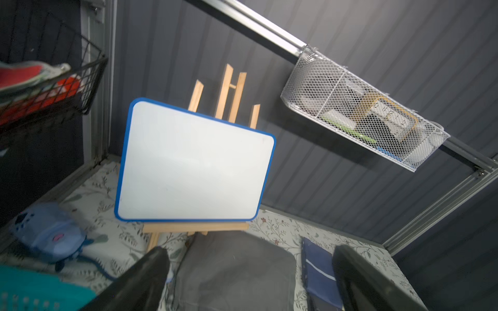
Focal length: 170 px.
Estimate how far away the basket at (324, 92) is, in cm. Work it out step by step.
Actual size ≈ 12.6 cm
Edge pixels: (348, 139), (378, 90)
Size in pixels = √((378 − 348)² + (139 − 90)²) = 57 px
Distance = focal length × actual size / size in pixels = 170 × 12.6 / 57 = 37.6 cm
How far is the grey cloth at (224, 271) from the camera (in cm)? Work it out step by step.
Actual size ≈ 27.0 cm
Edge pixels: (178, 271), (295, 271)
Size in pixels = 295 − 178 = 117 px
Distance = focal length × actual size / size in pixels = 170 × 27.0 / 117 = 39.2 cm
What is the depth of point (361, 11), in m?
0.39
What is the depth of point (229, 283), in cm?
34.8
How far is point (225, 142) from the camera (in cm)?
36.5
